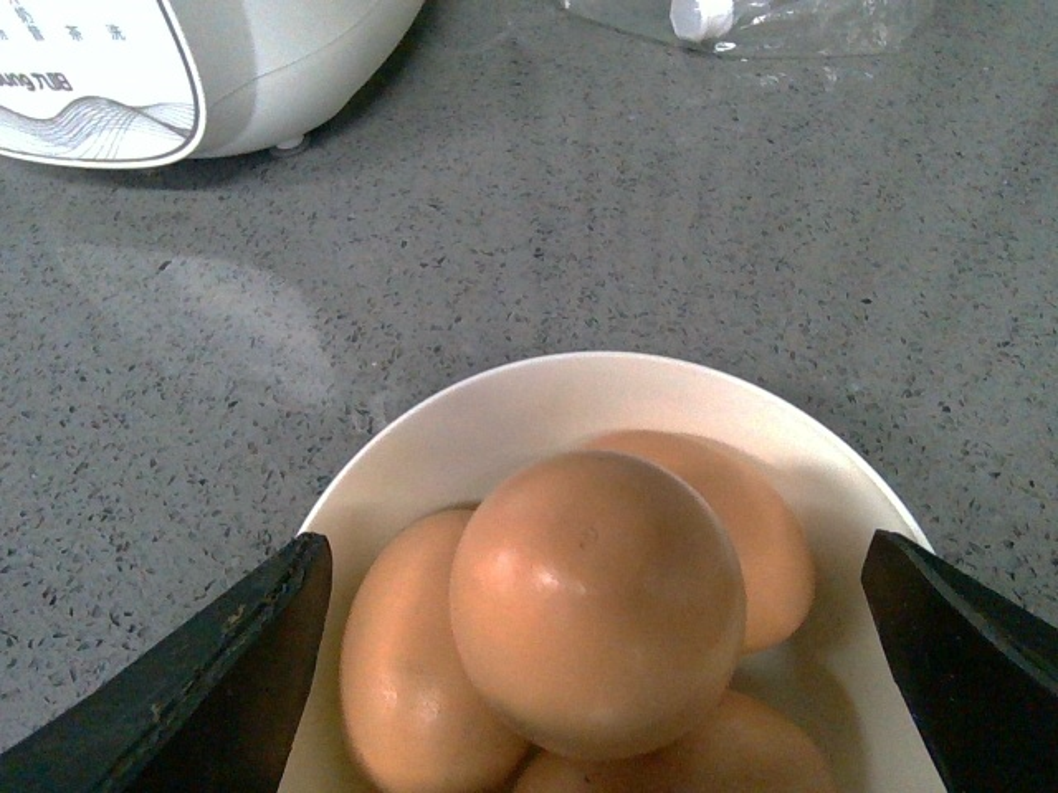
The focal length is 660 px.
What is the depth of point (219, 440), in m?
0.199
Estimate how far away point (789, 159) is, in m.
0.251
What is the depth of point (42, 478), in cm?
19.8
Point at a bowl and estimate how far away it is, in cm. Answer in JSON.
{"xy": [523, 412], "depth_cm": 14.3}
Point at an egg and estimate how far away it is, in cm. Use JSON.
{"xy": [597, 593], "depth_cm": 7.8}
